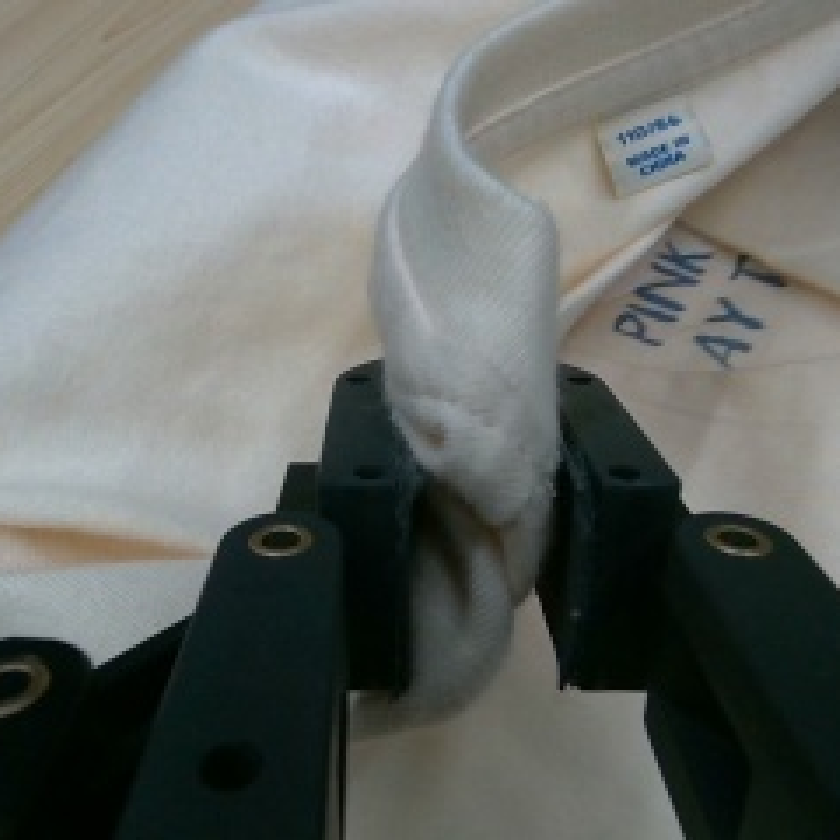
How far should the jaws open to grab the white label?
That'd be about 1.0 cm.
Estimate depth: the white label.
I'd estimate 10.5 cm.
